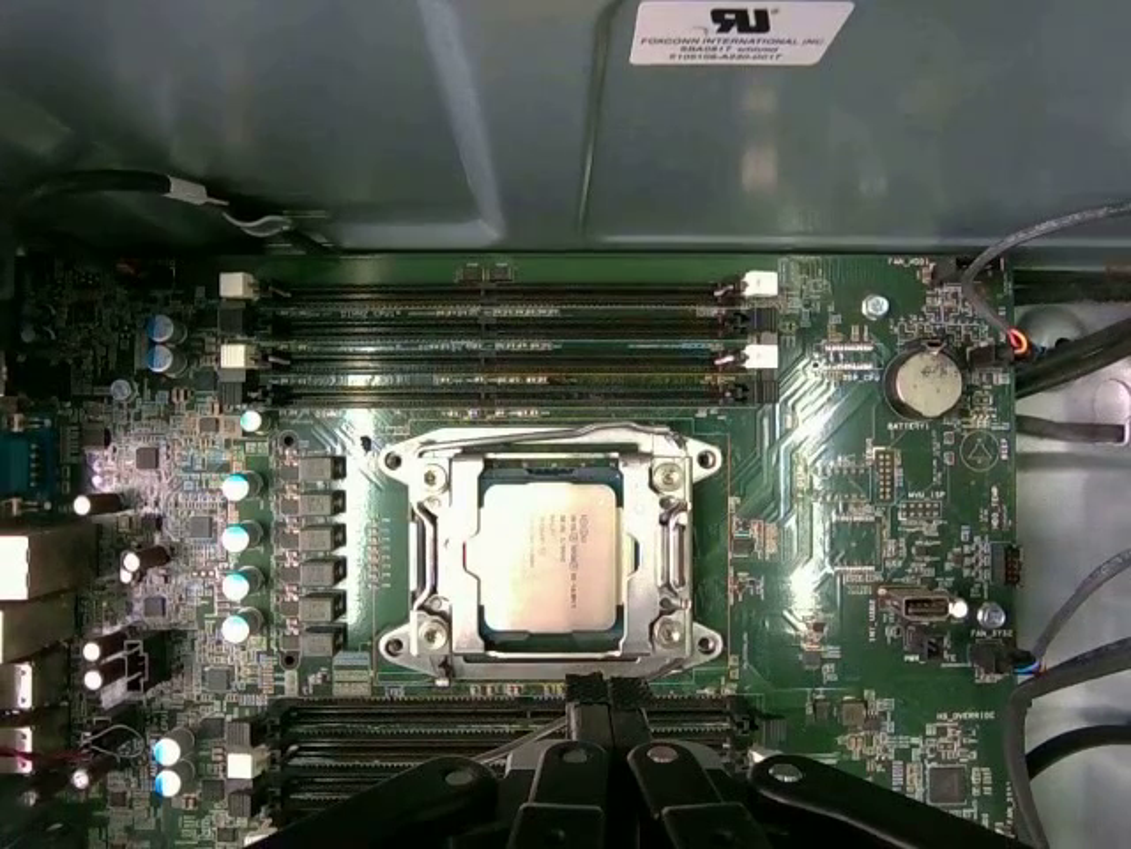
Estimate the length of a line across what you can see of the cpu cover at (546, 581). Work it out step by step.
Real span ≈ 7.6 cm
Opposite edges: (541, 427), (550, 682)
Span in the image = √((550 − 541)² + (682 − 427)²) = 255 px
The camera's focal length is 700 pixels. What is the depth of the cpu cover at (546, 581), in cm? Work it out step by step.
Distance = focal length × real span / span in the image = 700 × 7.6 / 255 = 20.9 cm
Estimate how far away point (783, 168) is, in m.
0.154
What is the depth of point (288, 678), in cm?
21.0
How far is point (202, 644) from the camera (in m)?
0.210
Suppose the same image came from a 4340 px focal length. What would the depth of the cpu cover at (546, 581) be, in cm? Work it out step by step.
Distance = focal length × real span / span in the image = 4340 × 7.6 / 255 = 129.3 cm
